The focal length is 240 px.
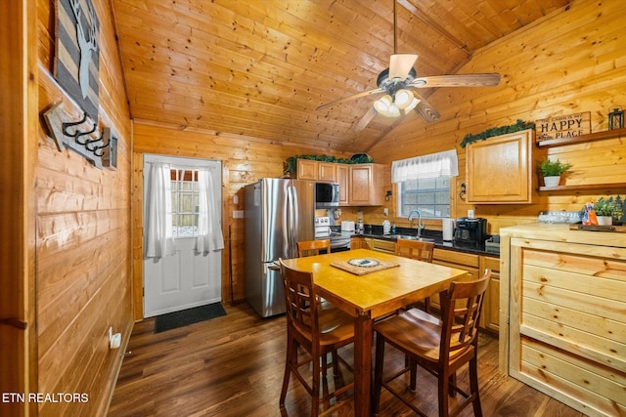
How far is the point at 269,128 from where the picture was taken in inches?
141

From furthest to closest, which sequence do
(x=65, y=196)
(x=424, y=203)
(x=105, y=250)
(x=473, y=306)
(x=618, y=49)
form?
(x=424, y=203) → (x=618, y=49) → (x=105, y=250) → (x=473, y=306) → (x=65, y=196)

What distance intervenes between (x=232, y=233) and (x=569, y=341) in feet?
11.8

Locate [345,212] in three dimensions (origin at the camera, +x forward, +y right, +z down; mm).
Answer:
(4586, 632, 75)

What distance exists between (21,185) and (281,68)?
2647mm

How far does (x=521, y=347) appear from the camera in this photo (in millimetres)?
1896

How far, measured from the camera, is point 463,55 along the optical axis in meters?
3.10

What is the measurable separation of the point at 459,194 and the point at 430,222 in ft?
1.85

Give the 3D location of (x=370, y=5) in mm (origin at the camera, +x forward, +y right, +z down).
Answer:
(2330, 561, -1993)

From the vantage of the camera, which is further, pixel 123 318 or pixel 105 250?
pixel 123 318

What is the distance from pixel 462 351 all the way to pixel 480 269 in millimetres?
1546

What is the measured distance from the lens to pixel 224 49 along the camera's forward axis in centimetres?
245

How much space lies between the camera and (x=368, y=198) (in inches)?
166

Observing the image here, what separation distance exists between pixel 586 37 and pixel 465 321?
3.07m

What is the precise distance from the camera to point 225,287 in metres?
3.50

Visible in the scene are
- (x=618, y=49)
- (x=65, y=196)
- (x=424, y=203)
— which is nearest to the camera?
(x=65, y=196)

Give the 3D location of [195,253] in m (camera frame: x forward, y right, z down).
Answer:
(3.33, -1.65, 0.63)

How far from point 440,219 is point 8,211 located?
3.96 meters

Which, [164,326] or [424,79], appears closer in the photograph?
[424,79]

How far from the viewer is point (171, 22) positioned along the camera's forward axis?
2.14 meters

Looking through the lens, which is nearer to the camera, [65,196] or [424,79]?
[65,196]

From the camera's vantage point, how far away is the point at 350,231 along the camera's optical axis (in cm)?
421

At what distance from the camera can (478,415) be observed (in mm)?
1438
